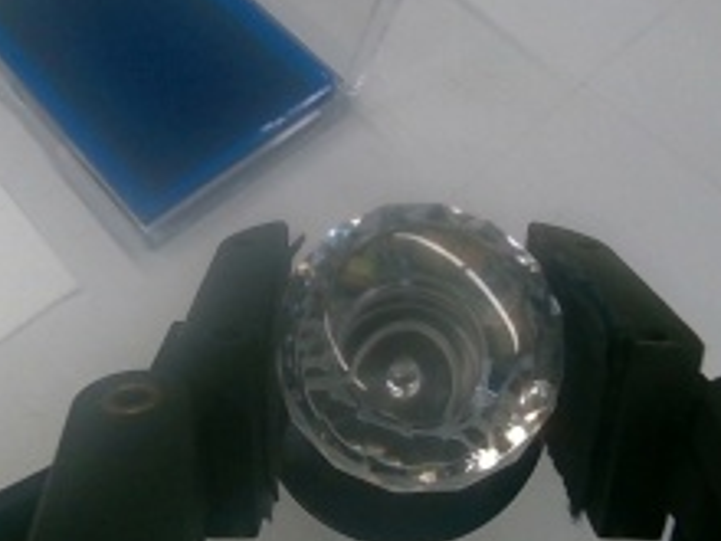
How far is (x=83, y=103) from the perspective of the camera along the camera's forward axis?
240 mm

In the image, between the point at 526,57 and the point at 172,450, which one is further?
the point at 526,57

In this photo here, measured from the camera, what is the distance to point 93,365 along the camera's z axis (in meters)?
0.22

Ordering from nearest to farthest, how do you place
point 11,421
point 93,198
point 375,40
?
point 11,421, point 93,198, point 375,40

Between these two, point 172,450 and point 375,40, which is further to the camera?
point 375,40

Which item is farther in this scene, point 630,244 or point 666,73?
point 666,73

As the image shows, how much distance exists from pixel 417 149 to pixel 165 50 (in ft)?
0.32

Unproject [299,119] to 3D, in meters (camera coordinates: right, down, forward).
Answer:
(-0.021, -0.051, 0.241)

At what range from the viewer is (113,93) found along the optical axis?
0.24 m

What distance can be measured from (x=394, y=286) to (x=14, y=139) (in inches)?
8.29

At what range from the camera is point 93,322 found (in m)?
0.22

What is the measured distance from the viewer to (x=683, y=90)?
0.901 feet

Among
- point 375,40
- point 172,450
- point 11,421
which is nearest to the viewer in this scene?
point 172,450

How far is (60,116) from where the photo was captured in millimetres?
237

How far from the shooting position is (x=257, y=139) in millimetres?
236

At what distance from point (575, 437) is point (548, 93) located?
0.21m

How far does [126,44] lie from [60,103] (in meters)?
0.03

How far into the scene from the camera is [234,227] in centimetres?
23.8

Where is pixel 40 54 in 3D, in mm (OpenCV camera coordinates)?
(-113, -76, 248)

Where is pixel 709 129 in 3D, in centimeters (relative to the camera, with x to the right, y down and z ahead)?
(13.1, -5.3, 26.7)

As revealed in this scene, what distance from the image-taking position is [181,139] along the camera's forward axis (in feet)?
0.77

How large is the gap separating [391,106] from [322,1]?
58 millimetres
